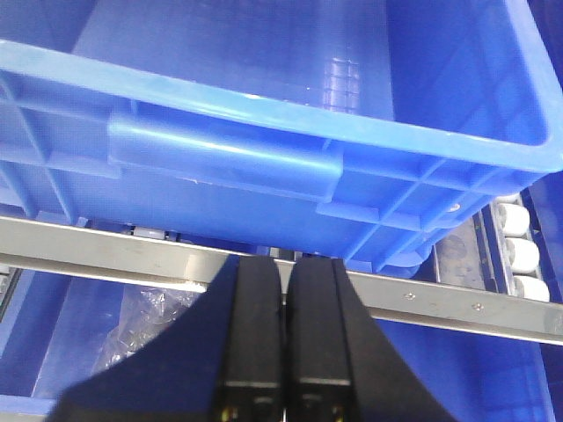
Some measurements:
In this picture, how far from the camera is the spot at pixel (470, 372) in meters? Digits only.
0.811
What's the z-distance of the blue crate near (264, 167) from the camera in meters? Digits only.
0.197
what depth is the spot at pixel (143, 403) at
In meters, please. Digits only.
0.065
Need depth of the spot at pixel (26, 394) from the camera. In meters, please. Digits only.
0.665
